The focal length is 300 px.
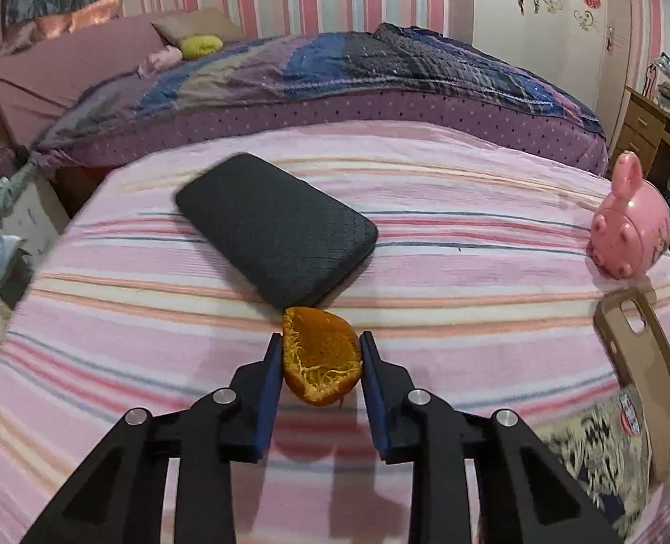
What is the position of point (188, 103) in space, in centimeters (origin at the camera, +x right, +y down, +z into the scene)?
(-38.1, -44.6, 62.1)

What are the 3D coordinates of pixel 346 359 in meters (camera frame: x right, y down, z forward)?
(0.005, 0.033, 0.108)

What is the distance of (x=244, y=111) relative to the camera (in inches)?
24.65

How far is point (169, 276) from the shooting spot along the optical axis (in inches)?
6.87

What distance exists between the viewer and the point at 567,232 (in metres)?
0.20

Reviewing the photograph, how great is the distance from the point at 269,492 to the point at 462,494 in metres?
0.09

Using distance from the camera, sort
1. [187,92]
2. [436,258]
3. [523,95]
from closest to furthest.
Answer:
1. [436,258]
2. [523,95]
3. [187,92]

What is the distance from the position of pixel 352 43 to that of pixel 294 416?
3.998 feet

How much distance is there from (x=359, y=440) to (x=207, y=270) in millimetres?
135

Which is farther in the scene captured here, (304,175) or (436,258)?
(304,175)

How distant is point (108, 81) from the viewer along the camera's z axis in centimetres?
93.9

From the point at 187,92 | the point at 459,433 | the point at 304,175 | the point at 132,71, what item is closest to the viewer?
the point at 459,433

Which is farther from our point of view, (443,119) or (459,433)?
(443,119)

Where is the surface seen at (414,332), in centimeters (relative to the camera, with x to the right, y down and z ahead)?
(4.2, 3.2, 15.1)

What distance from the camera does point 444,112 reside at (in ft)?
1.97

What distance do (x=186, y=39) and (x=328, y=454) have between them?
229.6 centimetres

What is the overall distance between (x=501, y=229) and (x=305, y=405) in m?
0.18

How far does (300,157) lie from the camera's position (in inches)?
9.60

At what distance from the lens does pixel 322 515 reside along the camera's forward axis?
0.09 meters

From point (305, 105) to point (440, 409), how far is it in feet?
2.29

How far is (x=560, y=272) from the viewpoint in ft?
0.56

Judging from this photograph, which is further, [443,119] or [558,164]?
[443,119]

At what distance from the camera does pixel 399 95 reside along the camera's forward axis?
590 mm
